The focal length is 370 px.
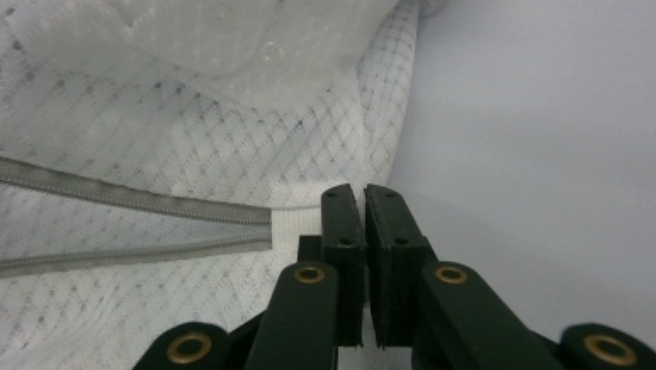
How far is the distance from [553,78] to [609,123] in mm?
26

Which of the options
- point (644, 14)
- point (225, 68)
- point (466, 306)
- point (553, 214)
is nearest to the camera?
point (466, 306)

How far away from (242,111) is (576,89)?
4.87 inches

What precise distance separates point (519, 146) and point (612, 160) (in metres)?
0.03

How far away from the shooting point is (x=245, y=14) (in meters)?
0.12

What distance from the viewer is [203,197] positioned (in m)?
0.13

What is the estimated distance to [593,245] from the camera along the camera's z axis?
0.10 meters

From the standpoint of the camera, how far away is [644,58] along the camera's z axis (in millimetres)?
140

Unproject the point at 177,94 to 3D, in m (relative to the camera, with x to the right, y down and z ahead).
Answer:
(-0.054, -0.033, 0.133)

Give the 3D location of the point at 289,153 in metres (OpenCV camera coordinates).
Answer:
(-0.014, -0.011, 0.131)

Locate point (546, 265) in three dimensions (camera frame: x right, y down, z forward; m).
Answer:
(0.061, 0.023, 0.102)

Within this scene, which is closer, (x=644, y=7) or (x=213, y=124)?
(x=213, y=124)

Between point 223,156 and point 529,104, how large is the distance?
112 millimetres

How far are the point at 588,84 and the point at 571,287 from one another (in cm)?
8.2

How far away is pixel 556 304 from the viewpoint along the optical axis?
0.10 meters

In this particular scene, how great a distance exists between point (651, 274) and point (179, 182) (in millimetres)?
143

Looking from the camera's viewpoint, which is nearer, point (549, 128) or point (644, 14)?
point (549, 128)

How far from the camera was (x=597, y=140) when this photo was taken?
12.3cm

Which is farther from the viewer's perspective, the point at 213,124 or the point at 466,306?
the point at 213,124

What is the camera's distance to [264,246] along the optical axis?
0.12 m

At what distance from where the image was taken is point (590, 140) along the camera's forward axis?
0.405ft

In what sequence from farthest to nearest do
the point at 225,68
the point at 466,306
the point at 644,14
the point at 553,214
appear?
1. the point at 644,14
2. the point at 225,68
3. the point at 553,214
4. the point at 466,306

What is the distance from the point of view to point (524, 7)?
16.1 centimetres
